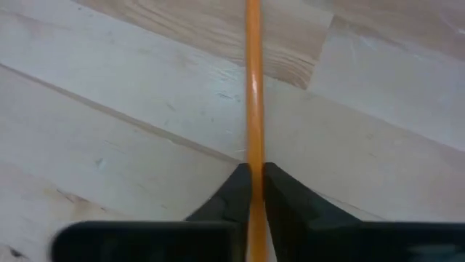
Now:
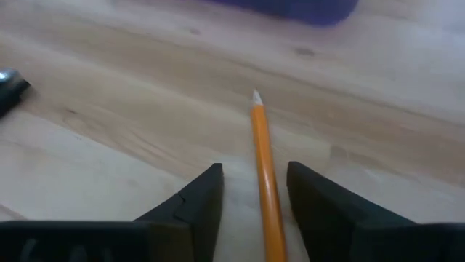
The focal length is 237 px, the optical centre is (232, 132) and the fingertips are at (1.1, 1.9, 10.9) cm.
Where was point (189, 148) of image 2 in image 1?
[195, 17]
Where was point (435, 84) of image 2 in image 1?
out of view
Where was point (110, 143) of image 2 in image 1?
[112, 12]
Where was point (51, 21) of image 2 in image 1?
out of view
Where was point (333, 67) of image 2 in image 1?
out of view
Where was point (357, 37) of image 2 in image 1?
out of view
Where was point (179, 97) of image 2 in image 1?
out of view
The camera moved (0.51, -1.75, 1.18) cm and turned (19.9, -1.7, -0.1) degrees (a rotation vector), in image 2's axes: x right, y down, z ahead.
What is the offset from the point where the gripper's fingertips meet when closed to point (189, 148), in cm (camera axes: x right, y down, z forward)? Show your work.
In image 1: (195, 17)
Lens distortion: small
Corrected for the turn = (195, 17) rotated by (-19.9, 1.7, 0.1) degrees = (206, 107)
Shift in y = 107 - 148 = -41 px
Pixels from centre = 107 - 132 = -25 px
Depth = (focal length * move down - pixels from centre * move ahead) / shift = (237 * (-1.75) - (-25) * 1.18) / (-41) = (-414.75 - (-29.5)) / (-41) = -385.25 / (-41) = 9.4 cm
Right of the camera = (x - centre x) * depth / focal length = (189 - 232) * 9.4 / 237 = -1.7 cm
Down from the camera = (y - centre y) * depth / focal length = (148 - 132) * 9.4 / 237 = 0.6 cm
From the fingertips = (right, down, depth) - fingertips = (-1.7, 0.6, 9.4) - (1.1, 1.9, 10.9) = (-2.8, -1.3, -1.5) cm
Between the fingers? maybe
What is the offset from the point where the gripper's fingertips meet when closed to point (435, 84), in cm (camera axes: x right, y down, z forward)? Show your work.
In image 1: out of view, so can't triangulate
Estimated depth ~ 10.9 cm
Right of the camera ~ 9.5 cm
Down from the camera ~ -2.2 cm
From the fingertips = (right, down, depth) - fingertips = (9.5, -2.2, 10.9) - (1.1, 1.9, 10.9) = (8.4, -4.1, 0.0) cm
Between the fingers? no
